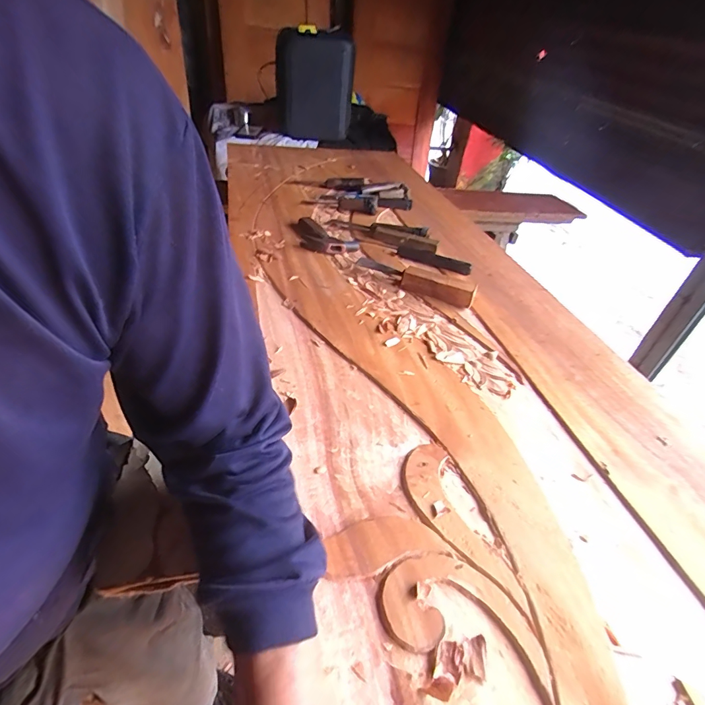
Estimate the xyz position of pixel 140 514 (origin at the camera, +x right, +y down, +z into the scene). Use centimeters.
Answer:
(-20.7, 15.8, 39.5)

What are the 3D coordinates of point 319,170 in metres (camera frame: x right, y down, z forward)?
(-0.097, -0.538, 1.200)

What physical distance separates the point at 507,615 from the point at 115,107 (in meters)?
0.42

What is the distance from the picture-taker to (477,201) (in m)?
1.20

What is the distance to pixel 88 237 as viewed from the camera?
16.9 centimetres

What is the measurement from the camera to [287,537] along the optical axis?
11.74 inches

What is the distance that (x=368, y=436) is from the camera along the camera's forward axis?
1.533 ft

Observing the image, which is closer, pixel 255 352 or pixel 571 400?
pixel 255 352

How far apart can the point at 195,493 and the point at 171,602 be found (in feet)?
1.00

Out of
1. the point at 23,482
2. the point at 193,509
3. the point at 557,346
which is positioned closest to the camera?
the point at 23,482

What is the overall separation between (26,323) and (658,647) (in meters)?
0.49

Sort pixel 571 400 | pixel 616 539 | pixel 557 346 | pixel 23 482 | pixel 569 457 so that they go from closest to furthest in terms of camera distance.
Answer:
1. pixel 23 482
2. pixel 616 539
3. pixel 569 457
4. pixel 571 400
5. pixel 557 346

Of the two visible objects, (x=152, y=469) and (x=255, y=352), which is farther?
(x=152, y=469)

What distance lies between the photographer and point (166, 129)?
0.18m

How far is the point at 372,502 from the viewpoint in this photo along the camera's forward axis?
1.325 ft

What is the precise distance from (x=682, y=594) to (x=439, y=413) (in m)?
0.27

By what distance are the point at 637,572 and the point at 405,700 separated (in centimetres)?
24.9

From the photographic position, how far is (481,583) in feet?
1.16

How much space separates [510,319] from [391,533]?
1.497ft

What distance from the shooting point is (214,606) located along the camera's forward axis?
27.9 centimetres

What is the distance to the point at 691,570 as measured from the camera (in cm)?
38.7

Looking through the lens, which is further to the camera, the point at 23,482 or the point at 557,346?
the point at 557,346

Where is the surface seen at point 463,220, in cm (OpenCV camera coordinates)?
(27.0, -32.0, 98.6)
